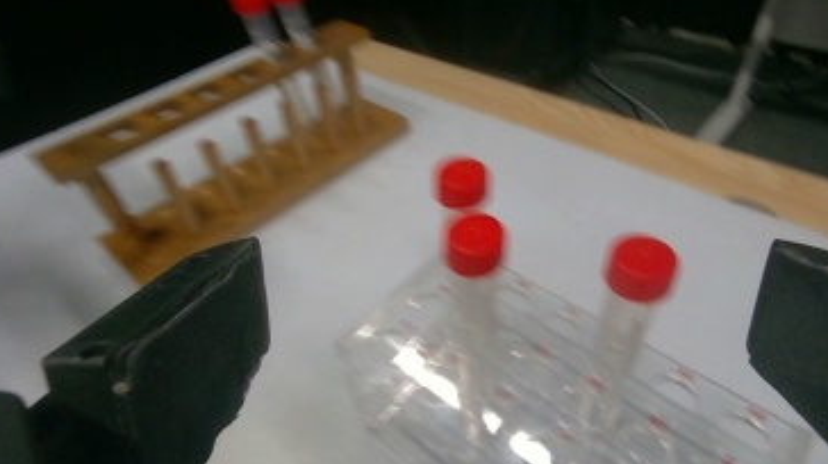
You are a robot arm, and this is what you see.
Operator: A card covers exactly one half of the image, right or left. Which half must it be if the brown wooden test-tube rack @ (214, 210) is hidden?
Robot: Left
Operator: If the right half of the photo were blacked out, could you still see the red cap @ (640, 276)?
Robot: No
